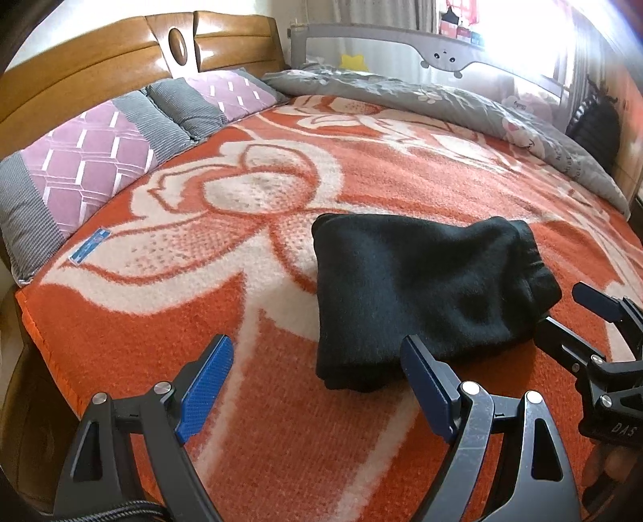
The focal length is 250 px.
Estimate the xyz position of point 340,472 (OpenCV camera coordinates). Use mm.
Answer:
(17, 141, 128)

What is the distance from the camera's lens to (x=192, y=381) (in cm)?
7.6

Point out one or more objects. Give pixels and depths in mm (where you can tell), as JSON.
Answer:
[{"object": "grey quilt", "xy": [462, 109], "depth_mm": 653}, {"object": "black pants", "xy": [422, 289], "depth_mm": 176}, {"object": "brown wooden headboard", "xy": [121, 52]}]

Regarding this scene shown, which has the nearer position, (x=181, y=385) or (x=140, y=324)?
(x=181, y=385)

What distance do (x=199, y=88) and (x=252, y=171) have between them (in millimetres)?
577

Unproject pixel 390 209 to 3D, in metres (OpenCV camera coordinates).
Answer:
(0.107, -0.087, 0.340)

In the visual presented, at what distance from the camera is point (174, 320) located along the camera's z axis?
217 mm

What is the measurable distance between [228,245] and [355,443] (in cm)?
25.6

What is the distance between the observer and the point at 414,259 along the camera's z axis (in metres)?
0.19

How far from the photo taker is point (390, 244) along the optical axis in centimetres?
19.7

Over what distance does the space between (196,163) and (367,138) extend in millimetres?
414

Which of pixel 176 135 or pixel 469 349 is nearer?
pixel 469 349

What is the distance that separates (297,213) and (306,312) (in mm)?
162

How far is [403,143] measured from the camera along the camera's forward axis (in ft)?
1.75

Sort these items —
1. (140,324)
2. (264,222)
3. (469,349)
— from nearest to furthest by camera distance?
1. (469,349)
2. (140,324)
3. (264,222)

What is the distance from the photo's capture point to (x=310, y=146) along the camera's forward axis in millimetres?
507

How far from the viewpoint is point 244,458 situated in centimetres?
13.3

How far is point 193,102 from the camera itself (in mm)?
605
